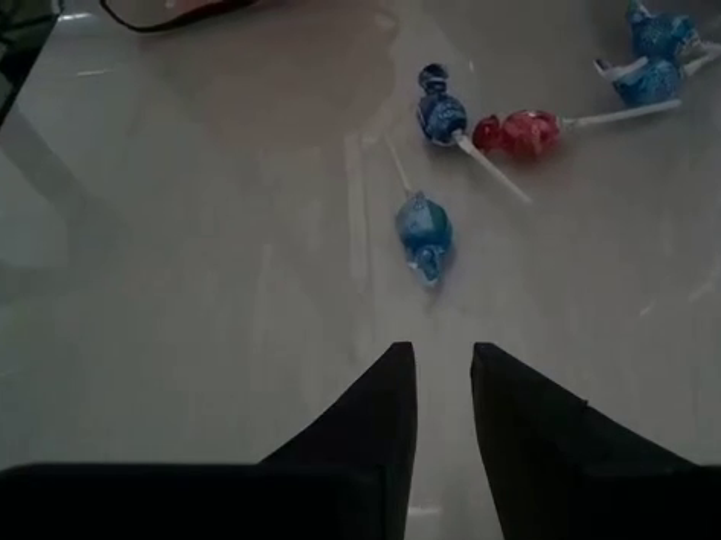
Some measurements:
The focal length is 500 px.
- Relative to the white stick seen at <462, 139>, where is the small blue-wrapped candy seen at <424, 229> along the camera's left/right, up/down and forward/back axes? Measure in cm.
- 1.7 centimetres left, 4.0 centimetres down and 2.9 centimetres back
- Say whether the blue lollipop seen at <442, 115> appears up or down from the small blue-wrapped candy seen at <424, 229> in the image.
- Up
